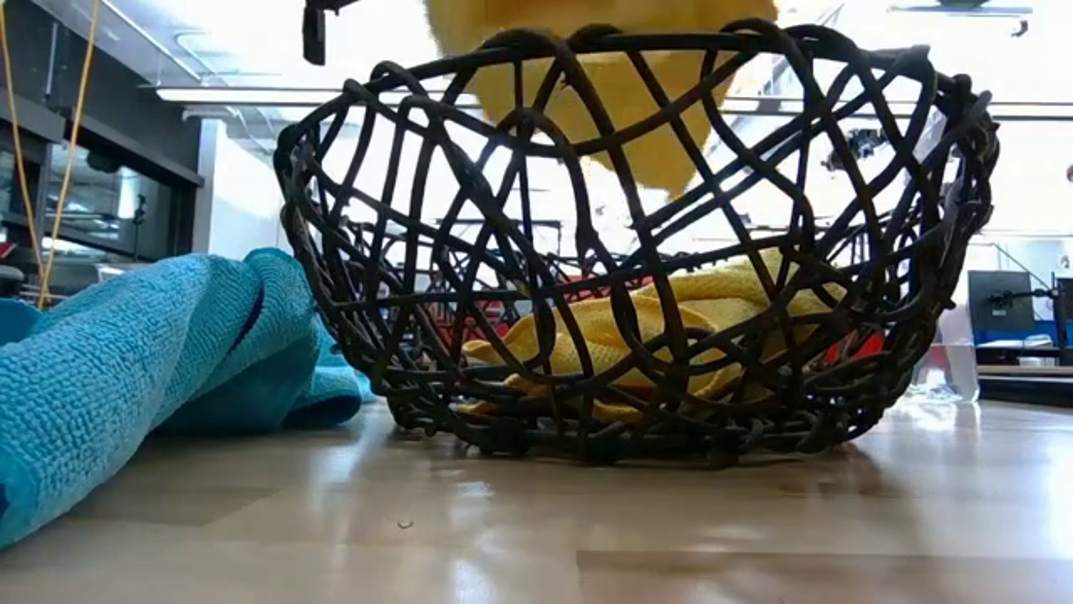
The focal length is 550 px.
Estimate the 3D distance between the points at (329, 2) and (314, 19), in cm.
3.5
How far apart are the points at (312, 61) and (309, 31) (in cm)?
3.1
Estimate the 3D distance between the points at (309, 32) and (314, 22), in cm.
2.7
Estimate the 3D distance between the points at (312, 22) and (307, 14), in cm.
0.9
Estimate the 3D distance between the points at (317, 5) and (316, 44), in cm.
3.5
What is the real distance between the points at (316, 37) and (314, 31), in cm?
0.7
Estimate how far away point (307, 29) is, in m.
0.507
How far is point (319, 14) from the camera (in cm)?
52.3
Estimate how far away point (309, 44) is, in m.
0.518
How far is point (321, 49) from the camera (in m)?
0.525
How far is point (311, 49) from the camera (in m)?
0.523
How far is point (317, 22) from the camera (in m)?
0.529
